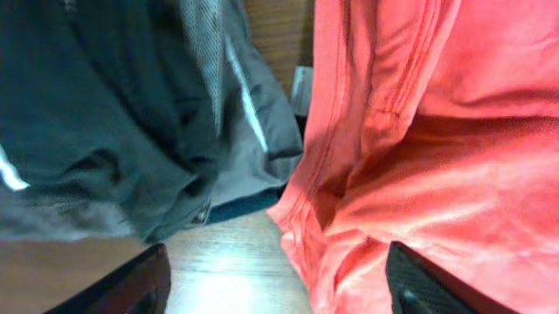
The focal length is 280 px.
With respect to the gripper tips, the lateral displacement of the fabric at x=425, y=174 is 3.2 in right.
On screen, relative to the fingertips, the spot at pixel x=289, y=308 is lower.
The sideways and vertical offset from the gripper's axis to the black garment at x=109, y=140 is 4.0 in left and 0.3 in up.
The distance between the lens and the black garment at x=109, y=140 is 6.7 in.
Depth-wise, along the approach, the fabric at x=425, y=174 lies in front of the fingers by 2.5 in.
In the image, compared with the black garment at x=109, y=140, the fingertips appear lower.
